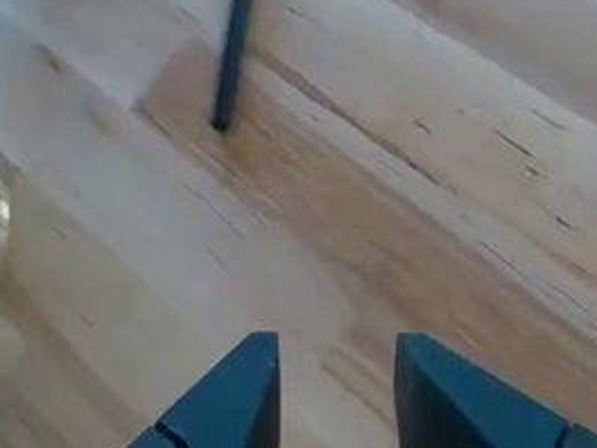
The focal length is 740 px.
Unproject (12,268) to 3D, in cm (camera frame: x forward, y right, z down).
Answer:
(27.1, -10.7, 1.6)

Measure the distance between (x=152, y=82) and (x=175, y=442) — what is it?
0.750ft

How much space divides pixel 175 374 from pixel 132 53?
12.7cm

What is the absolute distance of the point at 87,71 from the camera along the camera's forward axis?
0.949 ft

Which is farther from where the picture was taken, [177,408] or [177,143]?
[177,143]

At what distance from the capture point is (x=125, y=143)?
27.6 centimetres

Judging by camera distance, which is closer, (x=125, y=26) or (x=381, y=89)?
(x=381, y=89)

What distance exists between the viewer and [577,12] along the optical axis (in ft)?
0.834

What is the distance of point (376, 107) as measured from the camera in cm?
26.0

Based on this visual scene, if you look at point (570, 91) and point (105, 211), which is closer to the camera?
point (570, 91)

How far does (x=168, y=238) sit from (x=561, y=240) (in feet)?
0.432

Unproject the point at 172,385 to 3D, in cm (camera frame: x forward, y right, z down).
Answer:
(24.5, -4.2, 5.4)

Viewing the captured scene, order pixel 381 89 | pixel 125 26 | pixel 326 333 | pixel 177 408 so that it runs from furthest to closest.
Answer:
pixel 125 26
pixel 381 89
pixel 326 333
pixel 177 408

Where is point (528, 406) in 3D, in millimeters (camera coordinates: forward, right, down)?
(82, 25, 20)

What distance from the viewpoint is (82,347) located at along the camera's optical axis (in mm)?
256

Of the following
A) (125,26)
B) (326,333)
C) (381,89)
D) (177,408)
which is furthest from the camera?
(125,26)

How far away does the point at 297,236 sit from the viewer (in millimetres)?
252

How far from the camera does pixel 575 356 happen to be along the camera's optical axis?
223 mm

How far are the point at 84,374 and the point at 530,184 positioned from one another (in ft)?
0.535

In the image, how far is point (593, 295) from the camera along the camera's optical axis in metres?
0.227

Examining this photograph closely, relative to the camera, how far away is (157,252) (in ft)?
0.855

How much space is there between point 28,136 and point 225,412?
0.777 feet
